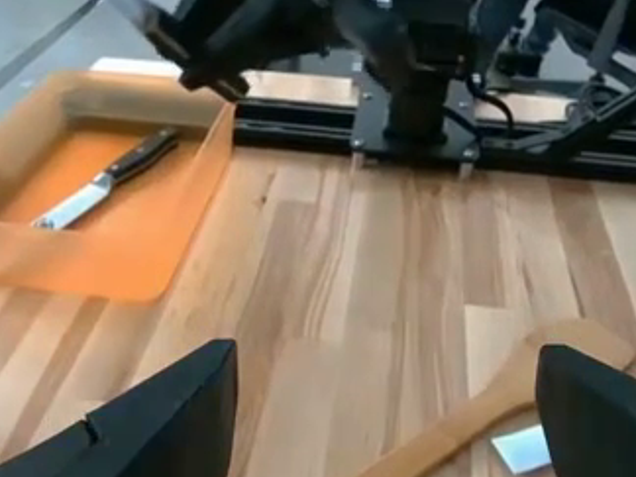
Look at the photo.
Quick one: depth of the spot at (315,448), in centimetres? 39.0 cm
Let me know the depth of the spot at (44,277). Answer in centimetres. 48.8 cm
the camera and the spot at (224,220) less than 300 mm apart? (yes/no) No
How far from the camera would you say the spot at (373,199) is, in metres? 0.615 m
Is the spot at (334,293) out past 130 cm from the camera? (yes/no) No
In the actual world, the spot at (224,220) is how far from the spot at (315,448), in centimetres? 25.4 cm
